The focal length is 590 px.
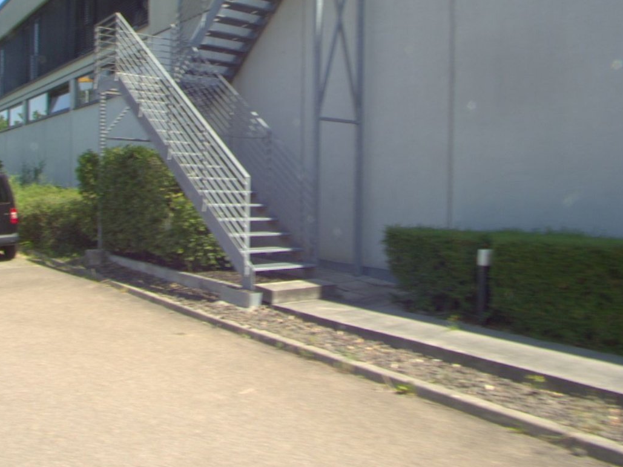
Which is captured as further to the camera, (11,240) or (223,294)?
(11,240)

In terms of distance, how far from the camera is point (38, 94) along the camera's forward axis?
2129 cm

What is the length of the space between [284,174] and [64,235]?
5065 millimetres

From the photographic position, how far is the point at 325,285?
738cm

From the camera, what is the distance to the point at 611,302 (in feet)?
17.1

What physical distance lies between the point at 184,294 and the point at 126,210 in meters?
2.54

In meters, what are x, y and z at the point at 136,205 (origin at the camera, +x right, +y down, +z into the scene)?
(-2.84, -0.43, 9.38)

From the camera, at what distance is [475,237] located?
6234 mm

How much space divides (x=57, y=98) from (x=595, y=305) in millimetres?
19895

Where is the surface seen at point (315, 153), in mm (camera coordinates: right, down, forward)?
(59, -1236, 9610)

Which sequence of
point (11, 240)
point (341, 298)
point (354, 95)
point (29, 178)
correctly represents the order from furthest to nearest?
point (29, 178) → point (11, 240) → point (354, 95) → point (341, 298)

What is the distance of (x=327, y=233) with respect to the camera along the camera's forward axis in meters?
9.46

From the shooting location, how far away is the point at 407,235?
667cm

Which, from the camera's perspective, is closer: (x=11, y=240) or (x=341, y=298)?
(x=341, y=298)

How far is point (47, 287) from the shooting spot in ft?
29.3

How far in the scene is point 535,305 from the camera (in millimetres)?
5683

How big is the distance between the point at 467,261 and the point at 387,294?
1734mm

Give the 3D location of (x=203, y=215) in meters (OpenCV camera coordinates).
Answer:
(-1.47, -0.23, 7.97)

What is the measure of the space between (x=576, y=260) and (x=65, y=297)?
640 centimetres

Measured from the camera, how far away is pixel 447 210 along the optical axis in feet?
25.6

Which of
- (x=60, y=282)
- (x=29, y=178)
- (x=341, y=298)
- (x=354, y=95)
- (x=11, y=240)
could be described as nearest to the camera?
(x=341, y=298)

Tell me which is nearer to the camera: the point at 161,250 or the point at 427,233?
the point at 427,233

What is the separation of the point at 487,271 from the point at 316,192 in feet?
8.61
